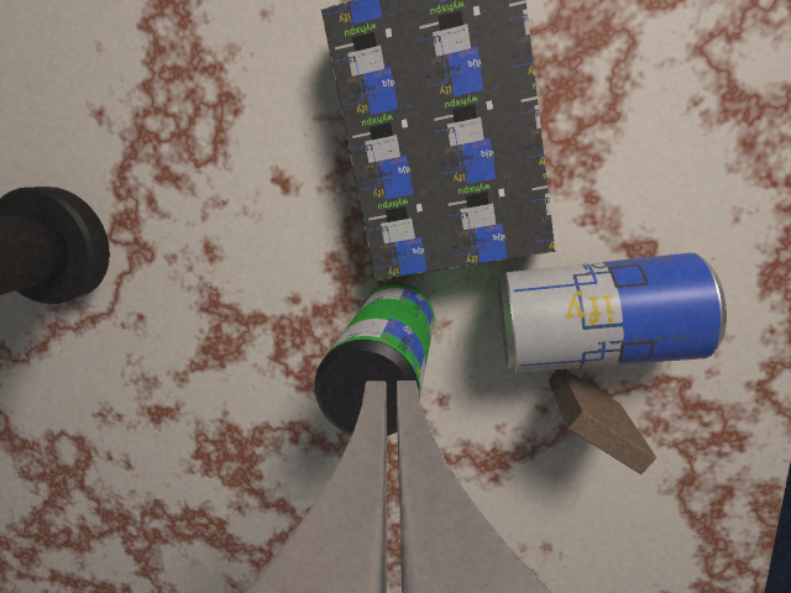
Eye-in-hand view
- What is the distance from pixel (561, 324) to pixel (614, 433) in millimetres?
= 73
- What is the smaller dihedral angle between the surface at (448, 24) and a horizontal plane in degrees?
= 0
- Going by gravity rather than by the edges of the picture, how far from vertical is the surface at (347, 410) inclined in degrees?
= 90
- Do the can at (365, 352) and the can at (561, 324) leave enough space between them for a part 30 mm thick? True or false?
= True.
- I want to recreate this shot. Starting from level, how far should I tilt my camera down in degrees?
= 74
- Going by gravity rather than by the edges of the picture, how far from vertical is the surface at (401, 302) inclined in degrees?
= 0
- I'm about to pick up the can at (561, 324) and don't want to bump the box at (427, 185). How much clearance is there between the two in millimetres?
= 11
